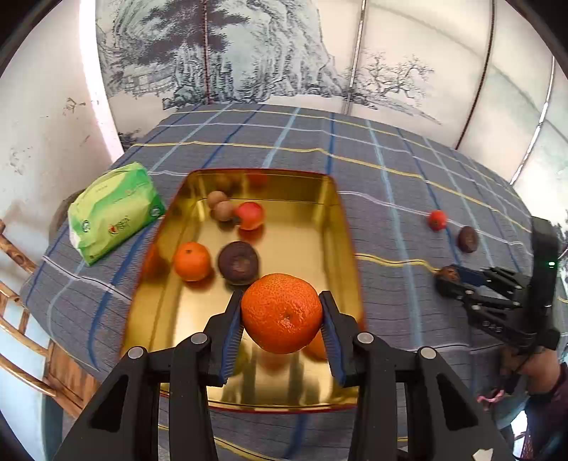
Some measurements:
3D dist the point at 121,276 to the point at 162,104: 77.9 cm
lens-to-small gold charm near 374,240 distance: No small gold charm in this image
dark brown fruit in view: 1
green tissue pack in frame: 1
